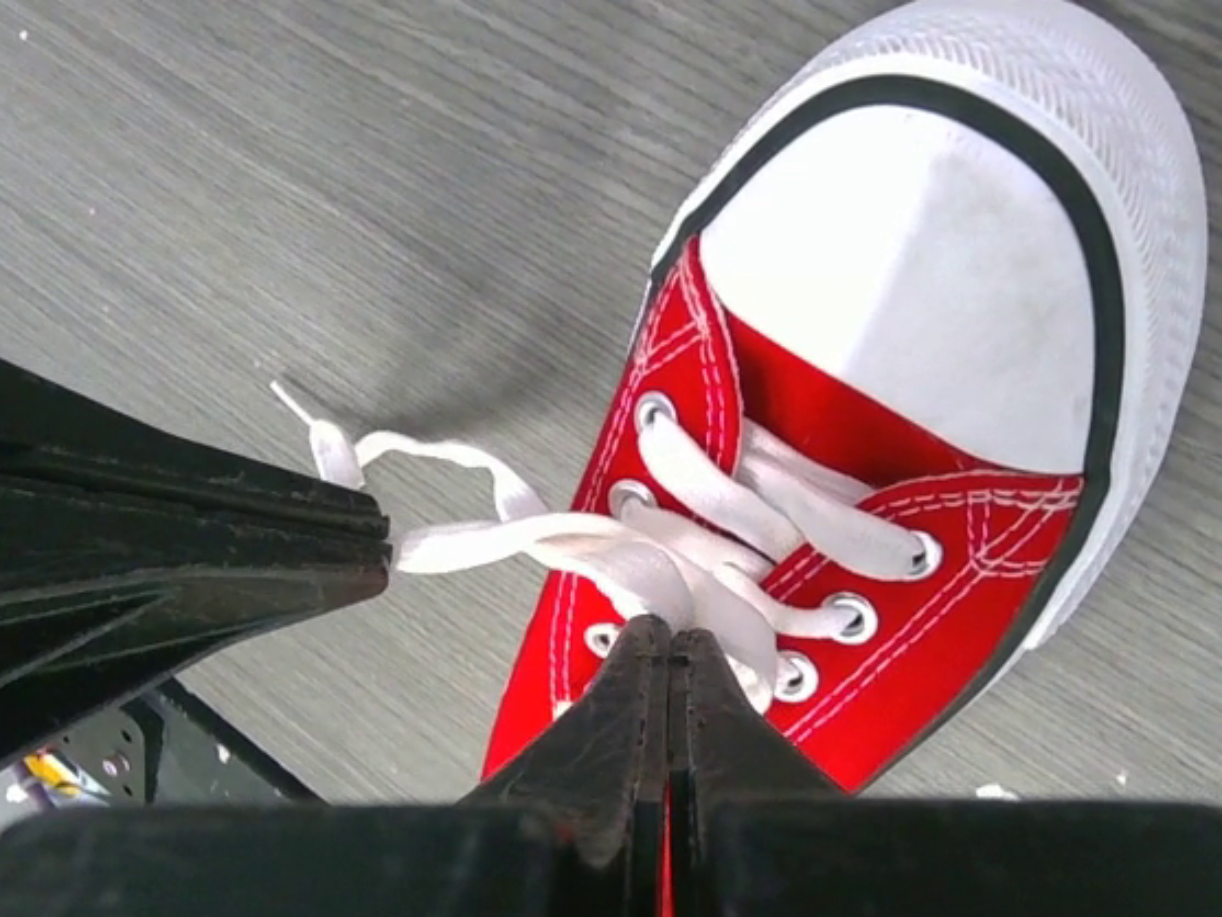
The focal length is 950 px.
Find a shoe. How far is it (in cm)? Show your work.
Position in the image: (880, 448)
Opposite edges: (533, 614), (1200, 191)
Apparent size = sqrt((1200 - 533)^2 + (614 - 191)^2) = 790 px
Actual size: about 13.0 cm
Depth = focal length * actual size / apparent size = 950 * 13.0 / 790 = 15.6 cm
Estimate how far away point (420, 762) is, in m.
0.317
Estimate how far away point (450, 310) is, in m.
0.226
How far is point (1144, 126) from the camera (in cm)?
11.7
